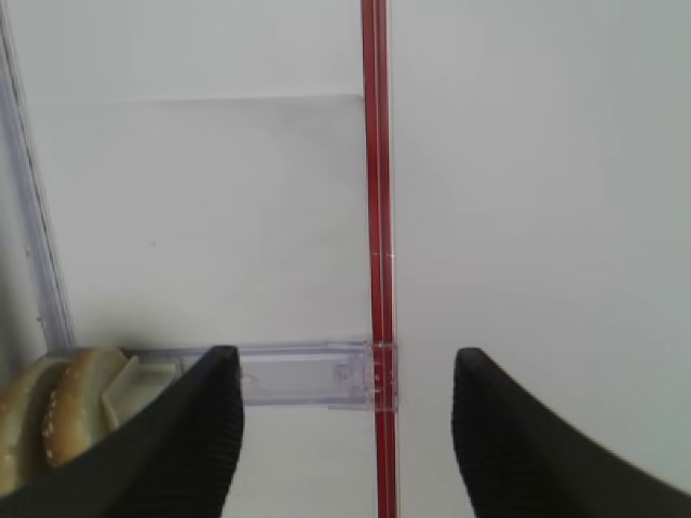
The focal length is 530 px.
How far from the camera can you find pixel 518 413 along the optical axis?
8.5 cm

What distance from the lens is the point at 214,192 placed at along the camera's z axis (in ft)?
0.809

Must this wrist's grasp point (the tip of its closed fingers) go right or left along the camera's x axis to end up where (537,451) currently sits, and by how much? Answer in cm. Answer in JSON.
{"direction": "right", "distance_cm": 2.7}

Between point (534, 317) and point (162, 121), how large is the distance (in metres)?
0.199

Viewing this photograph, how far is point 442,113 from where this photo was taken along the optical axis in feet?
0.767

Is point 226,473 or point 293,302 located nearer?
point 226,473

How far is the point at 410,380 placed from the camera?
0.272 metres

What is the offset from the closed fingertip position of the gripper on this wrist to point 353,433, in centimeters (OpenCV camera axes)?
(0.3, 6.9, 16.4)

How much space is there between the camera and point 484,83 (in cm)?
23.0

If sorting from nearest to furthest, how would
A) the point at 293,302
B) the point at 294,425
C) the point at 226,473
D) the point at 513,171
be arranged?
the point at 226,473
the point at 513,171
the point at 293,302
the point at 294,425

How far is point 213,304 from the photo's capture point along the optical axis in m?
0.263

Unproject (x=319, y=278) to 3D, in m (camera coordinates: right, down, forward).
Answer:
(-0.015, 0.018, 0.258)

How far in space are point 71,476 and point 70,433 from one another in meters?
0.151

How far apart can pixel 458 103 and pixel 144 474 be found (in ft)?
0.660

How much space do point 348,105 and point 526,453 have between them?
0.604 feet

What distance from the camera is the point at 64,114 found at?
0.238 m

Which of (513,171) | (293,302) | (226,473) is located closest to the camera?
(226,473)

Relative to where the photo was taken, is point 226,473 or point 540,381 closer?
point 226,473

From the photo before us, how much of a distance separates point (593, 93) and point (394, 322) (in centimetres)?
13.8

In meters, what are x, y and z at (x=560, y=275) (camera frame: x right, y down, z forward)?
(0.102, 0.016, 0.255)

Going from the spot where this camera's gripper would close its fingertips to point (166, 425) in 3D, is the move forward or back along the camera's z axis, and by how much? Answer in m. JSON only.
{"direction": "back", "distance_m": 0.037}

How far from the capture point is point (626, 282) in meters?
0.255

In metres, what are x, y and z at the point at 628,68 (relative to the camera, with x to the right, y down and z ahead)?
(0.120, -0.074, 0.227)

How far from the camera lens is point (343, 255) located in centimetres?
25.4

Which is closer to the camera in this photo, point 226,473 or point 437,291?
point 226,473

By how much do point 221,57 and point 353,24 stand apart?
0.058 meters

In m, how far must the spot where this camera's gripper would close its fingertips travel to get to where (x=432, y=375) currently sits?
0.026
